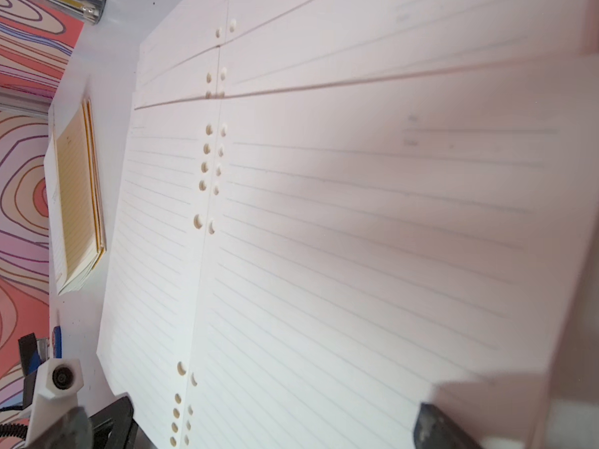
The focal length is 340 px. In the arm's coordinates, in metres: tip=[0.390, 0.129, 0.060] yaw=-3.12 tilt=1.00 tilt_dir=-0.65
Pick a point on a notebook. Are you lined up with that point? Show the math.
Notebook: at (370, 164)
Going straight down, the gripper lands at: (341, 395)
Gap right in the image ≈ 0.016 m
Gap up in the image ≈ 0.074 m
Image right, in the arm's axes = (cos(yaw), sin(yaw)) = (cos(-3.12), sin(-3.12)) = (-1.000, -0.022)
Image up, in the arm's axes = (-sin(yaw), cos(yaw)) = (0.022, -1.000)
Move = gap right × image right + gap up × image up = 0.016 × (-1.000, -0.022) + 0.074 × (0.022, -1.000) = (-0.014, -0.074) m
Goal = tip + move = (0.390, 0.129) + (-0.014, -0.074) = (0.376, 0.055) m
Distance to move = √((-0.014)² + (-0.074)²) = 0.075 m
Lined up (within 0.02 m)? 0.075 ≥ 0.02, so no
